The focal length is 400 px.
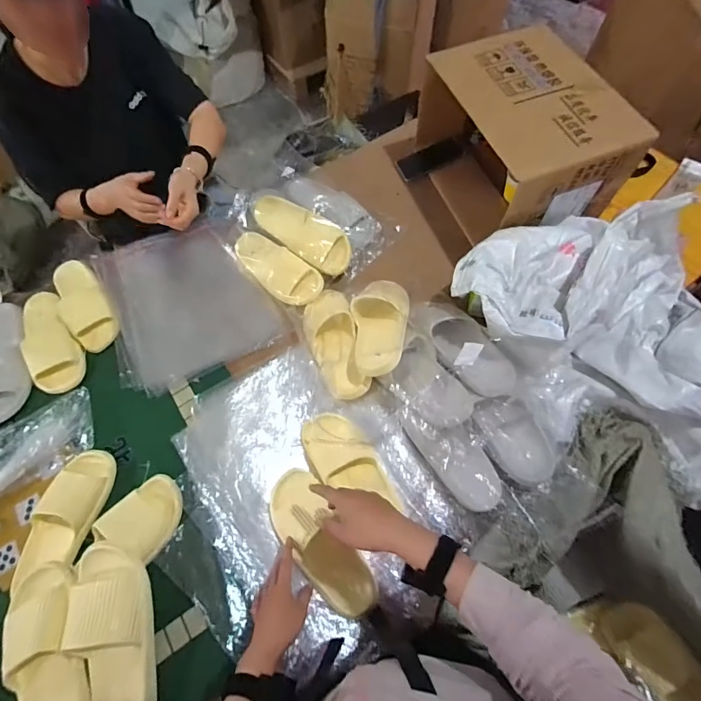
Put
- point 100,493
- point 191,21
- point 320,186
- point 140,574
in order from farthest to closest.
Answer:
point 191,21, point 320,186, point 100,493, point 140,574

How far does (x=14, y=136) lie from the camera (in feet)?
2.71

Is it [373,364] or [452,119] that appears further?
[452,119]

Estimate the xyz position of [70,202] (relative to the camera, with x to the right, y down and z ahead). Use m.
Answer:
(-0.635, -0.335, 0.906)

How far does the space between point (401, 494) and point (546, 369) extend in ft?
1.08

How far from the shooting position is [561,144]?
2.338 feet

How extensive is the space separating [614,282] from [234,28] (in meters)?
1.91

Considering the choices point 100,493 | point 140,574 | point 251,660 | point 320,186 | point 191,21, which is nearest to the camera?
point 251,660

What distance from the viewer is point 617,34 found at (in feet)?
4.71

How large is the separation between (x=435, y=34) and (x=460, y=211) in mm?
1186

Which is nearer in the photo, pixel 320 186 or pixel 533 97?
pixel 533 97

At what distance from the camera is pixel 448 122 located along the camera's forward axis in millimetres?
952

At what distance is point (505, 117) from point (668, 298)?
43.4cm

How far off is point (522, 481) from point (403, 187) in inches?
28.32

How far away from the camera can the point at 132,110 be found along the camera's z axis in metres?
0.87

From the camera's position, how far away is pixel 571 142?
689 mm

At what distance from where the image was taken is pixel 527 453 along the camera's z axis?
67.4 cm

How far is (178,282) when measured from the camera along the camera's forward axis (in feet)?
2.96

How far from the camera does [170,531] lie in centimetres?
67.5

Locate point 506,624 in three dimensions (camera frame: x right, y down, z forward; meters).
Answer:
(0.147, 0.259, 0.378)

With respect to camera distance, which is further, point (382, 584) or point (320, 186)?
point (320, 186)

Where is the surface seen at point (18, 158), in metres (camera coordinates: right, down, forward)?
(-0.706, -0.408, 0.851)

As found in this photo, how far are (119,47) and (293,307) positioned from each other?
0.62 m
